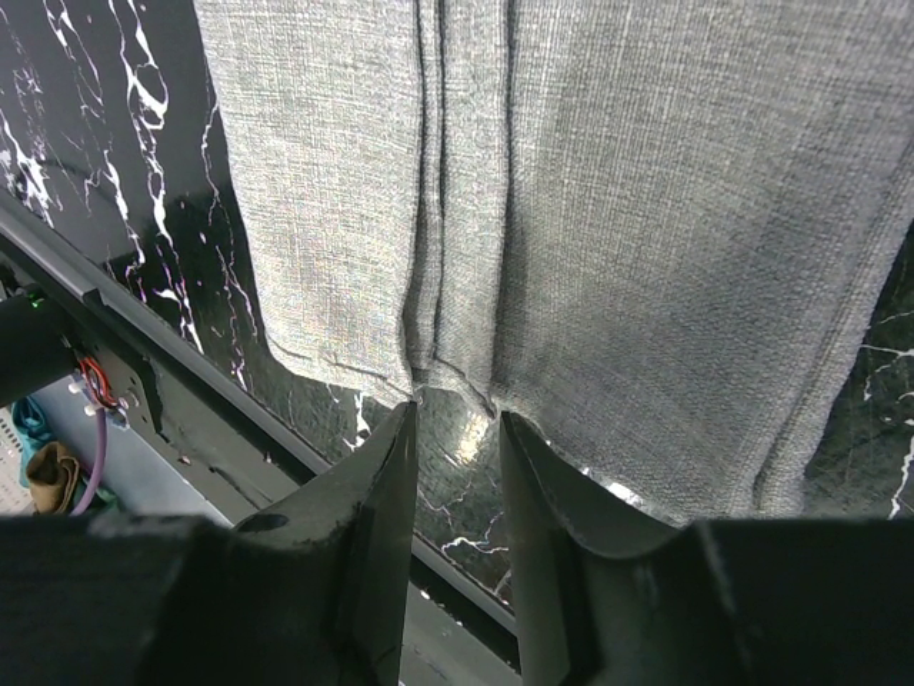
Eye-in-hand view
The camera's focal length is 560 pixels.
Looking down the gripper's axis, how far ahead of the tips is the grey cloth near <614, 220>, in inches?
0.6 inches.
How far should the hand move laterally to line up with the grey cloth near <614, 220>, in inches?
1.3 inches to the right.
